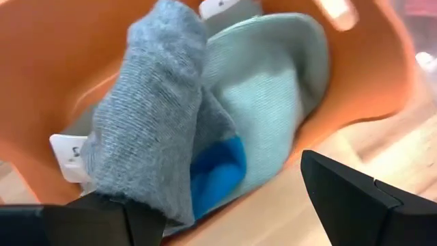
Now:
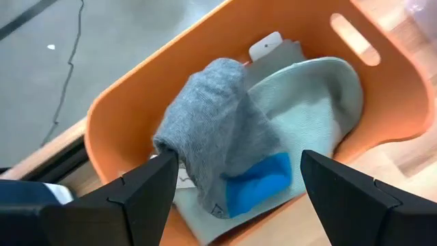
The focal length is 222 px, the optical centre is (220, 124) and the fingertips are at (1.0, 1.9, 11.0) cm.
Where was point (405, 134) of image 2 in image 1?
[379, 113]
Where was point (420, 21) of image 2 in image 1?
out of view
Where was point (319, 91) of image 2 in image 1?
[281, 60]
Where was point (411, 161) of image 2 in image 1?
[368, 147]
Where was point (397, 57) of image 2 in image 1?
[378, 19]
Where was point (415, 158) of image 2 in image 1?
[372, 143]
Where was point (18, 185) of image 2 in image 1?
out of view
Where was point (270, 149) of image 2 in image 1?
[220, 132]
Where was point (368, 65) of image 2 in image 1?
[340, 30]
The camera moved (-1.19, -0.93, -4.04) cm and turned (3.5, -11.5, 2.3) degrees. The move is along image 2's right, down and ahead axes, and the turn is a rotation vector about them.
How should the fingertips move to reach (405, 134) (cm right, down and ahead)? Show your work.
Same point in image 1: (379, 113)
Lens distortion: small
Without the rotation = (379, 113) rotated by (-3.5, 11.5, -2.3) degrees = (458, 117)
Shift in x = 458 - 405 = 53 px
Pixels from centre = 458 - 220 = 238 px
Depth = (focal length × move right - pixels from centre × move ahead) / shift = (222 × (-1.19) - 238 × (-4.04)) / 53 = (-264.18 - (-961.52)) / 53 = 697.34 / 53 = 13.2 cm
Right of the camera ≈ 11.2 cm
Down from the camera ≈ 0.6 cm
Offset = (right, down, depth) - fingertips = (11.2, 0.6, 13.2) - (1.0, 1.9, 11.0) = (10.2, -1.3, 2.2) cm
If I closed now, would that point be between the fingertips? no
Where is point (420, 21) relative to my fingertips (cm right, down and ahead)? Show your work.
Same point in image 1: out of view, so can't triangulate
Depth by eye ≈ 20.0 cm
Right of the camera ≈ 18.3 cm
Down from the camera ≈ -9.4 cm
Offset = (right, down, depth) - fingertips = (18.3, -9.4, 20.0) - (1.0, 1.9, 11.0) = (17.3, -11.3, 9.0) cm
If I closed now, would that point be between the fingertips? no
